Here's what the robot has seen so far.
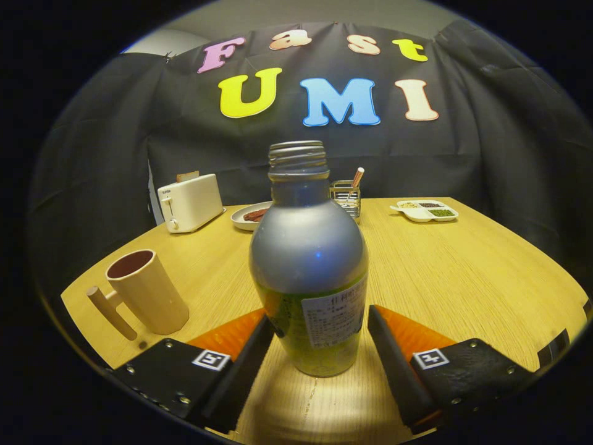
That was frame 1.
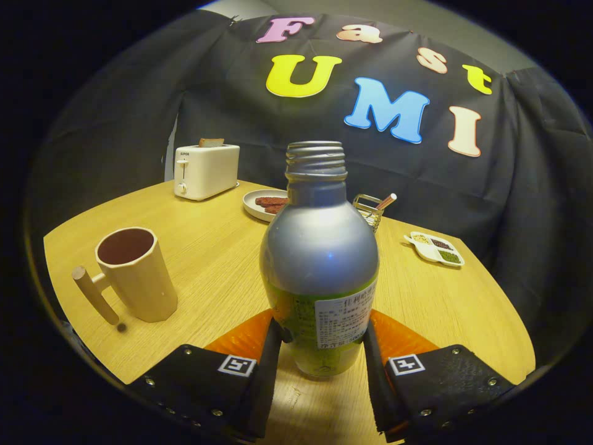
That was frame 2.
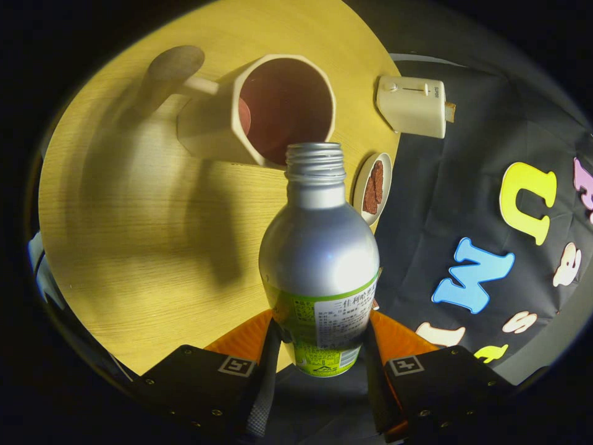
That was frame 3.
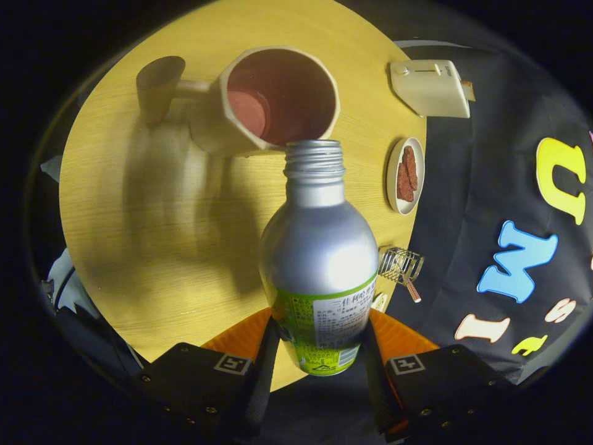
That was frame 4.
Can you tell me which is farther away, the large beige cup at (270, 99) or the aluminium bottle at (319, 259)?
large beige cup
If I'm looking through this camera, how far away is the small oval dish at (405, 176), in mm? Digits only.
413
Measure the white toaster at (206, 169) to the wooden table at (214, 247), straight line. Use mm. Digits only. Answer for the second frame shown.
319
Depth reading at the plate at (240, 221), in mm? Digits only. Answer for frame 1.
501
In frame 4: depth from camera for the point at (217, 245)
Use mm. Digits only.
237
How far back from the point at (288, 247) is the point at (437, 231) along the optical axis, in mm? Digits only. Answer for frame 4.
502
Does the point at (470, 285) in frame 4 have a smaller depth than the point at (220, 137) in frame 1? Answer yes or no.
Yes
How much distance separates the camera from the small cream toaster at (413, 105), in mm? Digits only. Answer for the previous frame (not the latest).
320
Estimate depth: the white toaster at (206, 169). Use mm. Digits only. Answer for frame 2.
541
